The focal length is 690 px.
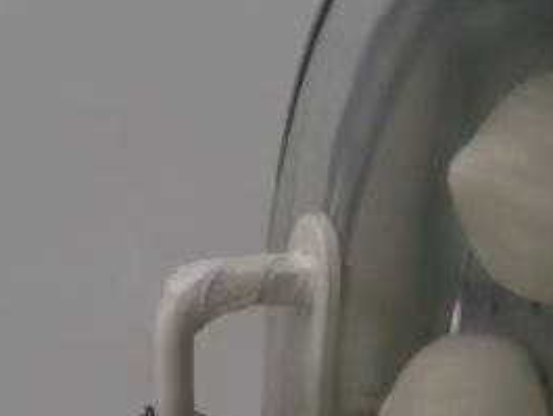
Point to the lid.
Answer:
(378,153)

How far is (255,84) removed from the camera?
21.85 inches

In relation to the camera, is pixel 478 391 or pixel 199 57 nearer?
pixel 478 391

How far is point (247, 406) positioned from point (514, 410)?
0.970ft

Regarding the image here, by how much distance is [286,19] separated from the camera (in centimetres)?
56.9

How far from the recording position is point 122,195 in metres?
0.52

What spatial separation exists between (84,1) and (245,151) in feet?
0.56

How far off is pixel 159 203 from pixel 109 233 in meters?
0.04

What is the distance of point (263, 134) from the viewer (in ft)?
1.81

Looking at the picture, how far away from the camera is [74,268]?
49.8cm

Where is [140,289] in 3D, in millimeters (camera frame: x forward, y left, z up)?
(509, 102, -61)

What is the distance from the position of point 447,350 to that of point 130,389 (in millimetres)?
285

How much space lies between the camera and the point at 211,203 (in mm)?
533

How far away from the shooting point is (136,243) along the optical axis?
51.3cm

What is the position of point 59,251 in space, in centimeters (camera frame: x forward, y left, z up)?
(49.6, 16.2, -3.2)

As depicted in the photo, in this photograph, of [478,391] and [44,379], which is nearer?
[478,391]

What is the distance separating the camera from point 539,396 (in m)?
0.27
